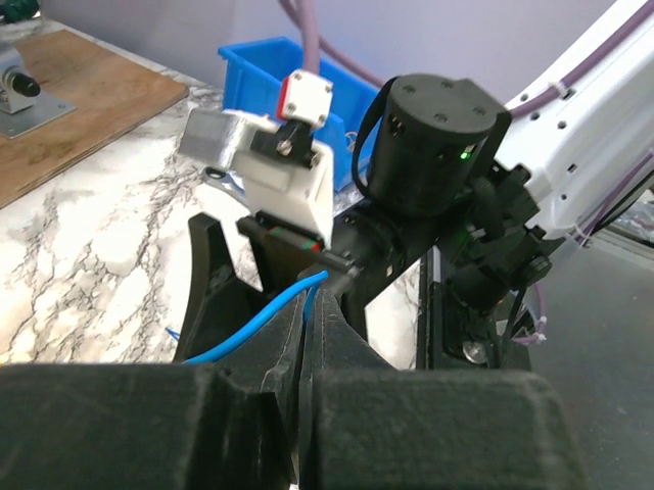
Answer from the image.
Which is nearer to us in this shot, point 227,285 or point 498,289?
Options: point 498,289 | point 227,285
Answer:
point 227,285
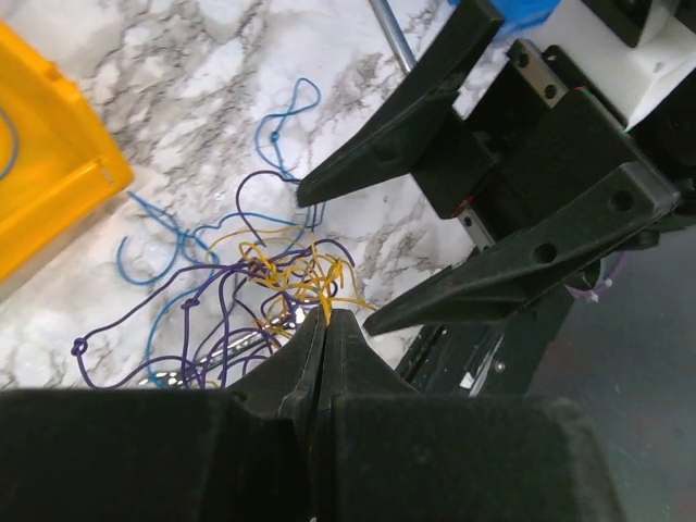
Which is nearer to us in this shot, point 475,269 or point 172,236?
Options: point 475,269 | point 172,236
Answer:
point 475,269
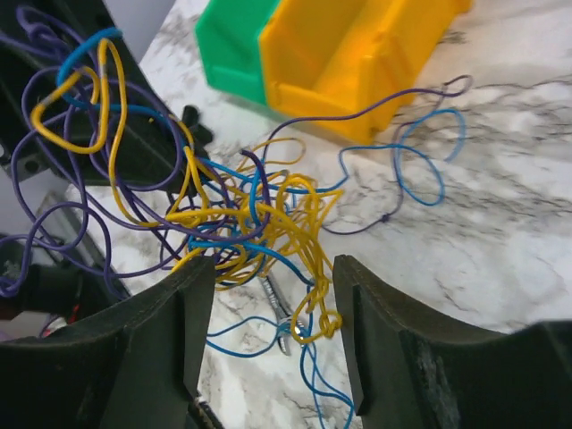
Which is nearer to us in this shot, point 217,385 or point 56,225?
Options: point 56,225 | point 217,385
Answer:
point 217,385
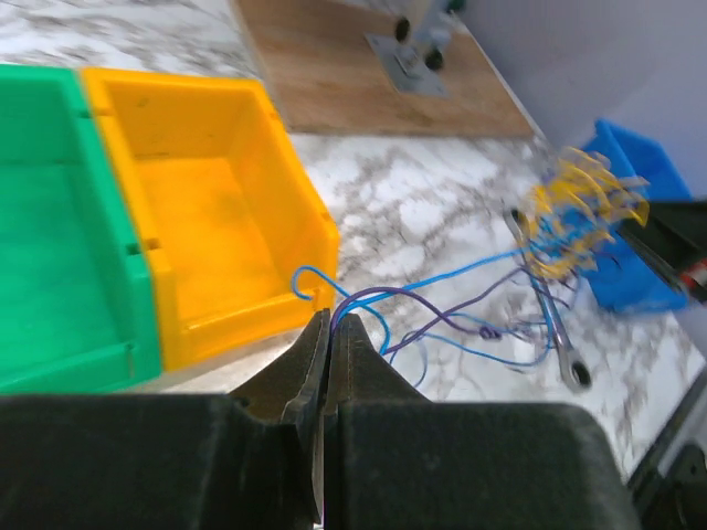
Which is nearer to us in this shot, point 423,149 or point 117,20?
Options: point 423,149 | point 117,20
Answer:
point 117,20
